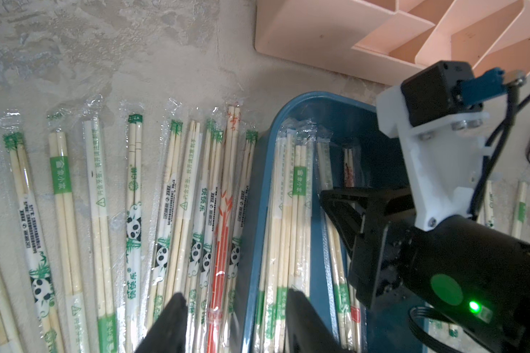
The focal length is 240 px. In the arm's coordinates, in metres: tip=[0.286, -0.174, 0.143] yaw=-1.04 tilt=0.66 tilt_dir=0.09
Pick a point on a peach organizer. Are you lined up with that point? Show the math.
Peach organizer: at (371, 19)
Going straight down, the gripper lands at: (197, 248)
Error right in the picture ≈ 0.119 m
Error up in the picture ≈ 0.167 m
Picture right, in the arm's axes = (cos(yaw), sin(yaw)) = (cos(-1.04), sin(-1.04)) = (0.506, -0.862)
Picture up, in the arm's axes = (-sin(yaw), cos(yaw)) = (0.862, 0.506)
Move = error right × picture right + error up × picture up = 0.119 × (0.506, -0.862) + 0.167 × (0.862, 0.506) = (0.204, -0.018) m
Goal = tip + move = (0.286, -0.174) + (0.204, -0.018) = (0.490, -0.192) m
Distance to move = √(0.204² + (-0.018)²) = 0.205 m
Lined up (within 0.02 m)? 0.205 ≥ 0.02, so no
